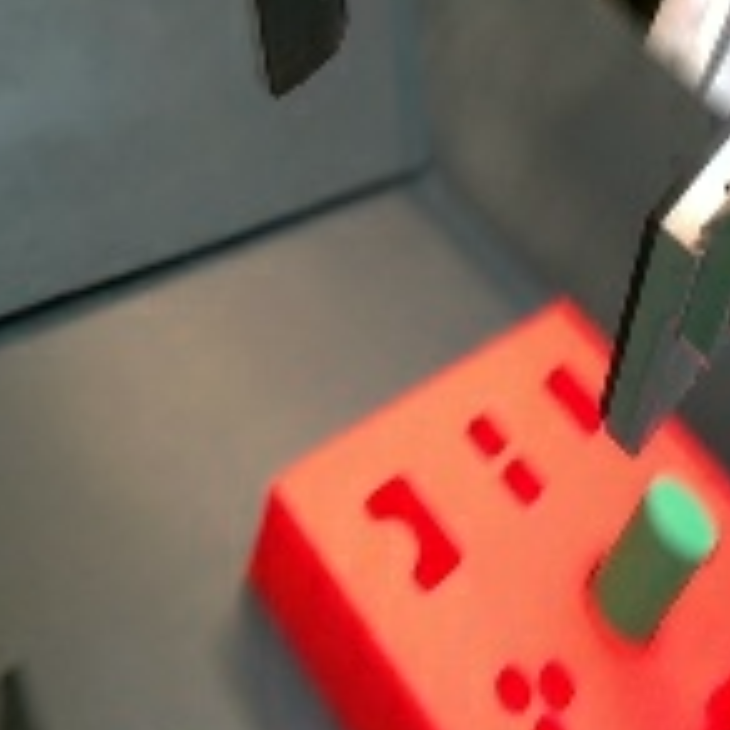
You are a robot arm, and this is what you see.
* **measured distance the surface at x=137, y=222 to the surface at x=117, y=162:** 3 cm
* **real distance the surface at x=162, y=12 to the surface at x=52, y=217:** 12 cm
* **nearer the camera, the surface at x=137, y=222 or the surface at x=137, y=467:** The surface at x=137, y=467
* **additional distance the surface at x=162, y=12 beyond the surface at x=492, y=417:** 6 cm
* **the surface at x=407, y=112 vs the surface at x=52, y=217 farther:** The surface at x=407, y=112
